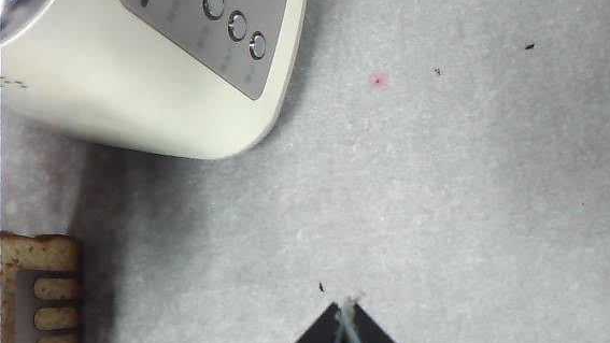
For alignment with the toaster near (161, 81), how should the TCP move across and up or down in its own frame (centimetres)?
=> Left 8 cm / up 5 cm.
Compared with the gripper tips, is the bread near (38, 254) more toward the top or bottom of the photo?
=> Top.
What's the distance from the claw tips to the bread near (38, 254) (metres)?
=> 0.26 m.
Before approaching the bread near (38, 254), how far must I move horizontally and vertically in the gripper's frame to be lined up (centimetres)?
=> Left 19 cm / down 6 cm.
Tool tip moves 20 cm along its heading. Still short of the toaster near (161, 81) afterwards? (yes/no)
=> No.
